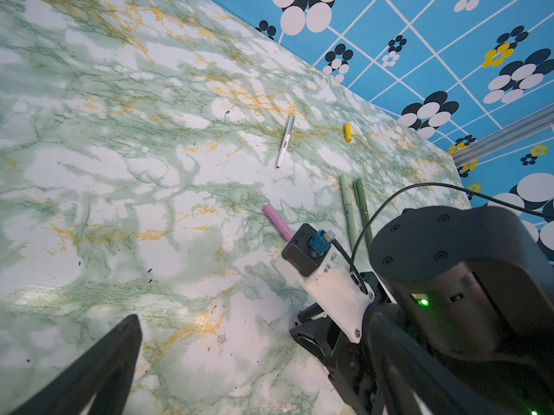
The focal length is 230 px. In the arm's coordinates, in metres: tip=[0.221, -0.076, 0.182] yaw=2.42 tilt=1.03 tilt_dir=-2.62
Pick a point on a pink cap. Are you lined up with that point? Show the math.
Pink cap: at (278, 222)
Where the gripper would land if lowered straight down: (168, 325)
Offset right in the image: about 0.127 m
Offset up in the image: about 0.118 m
Image right, in the arm's axes = (cos(yaw), sin(yaw)) = (cos(2.42), sin(2.42)) = (-0.751, 0.661)
Image up, in the arm's axes = (-sin(yaw), cos(yaw)) = (-0.661, -0.751)
Move = offset right * image right + offset up * image up = 0.127 * (-0.751, 0.661) + 0.118 * (-0.661, -0.751) = (-0.173, -0.005) m
New position = tip + move = (0.221, -0.076) + (-0.173, -0.005) = (0.048, -0.081) m
Distance to move = sqrt((-0.173)^2 + (-0.005)^2) = 0.173 m
Lined up (within 0.02 m)? 0.173 >= 0.02, so no
